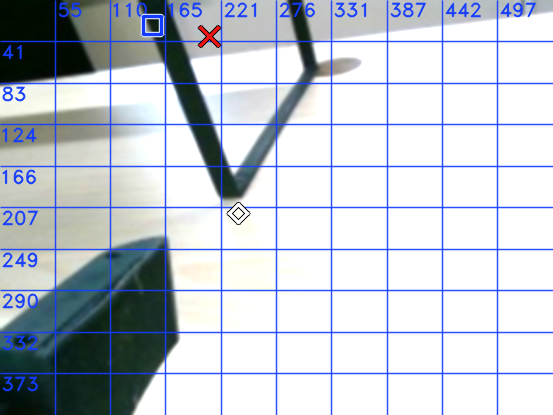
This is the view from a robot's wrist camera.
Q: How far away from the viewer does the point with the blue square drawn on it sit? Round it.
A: around 18 centimeters
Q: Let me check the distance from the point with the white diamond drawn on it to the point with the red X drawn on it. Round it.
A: around 148 centimeters
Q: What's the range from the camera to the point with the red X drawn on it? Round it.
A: around 158 centimeters
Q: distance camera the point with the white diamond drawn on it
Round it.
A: around 22 centimeters
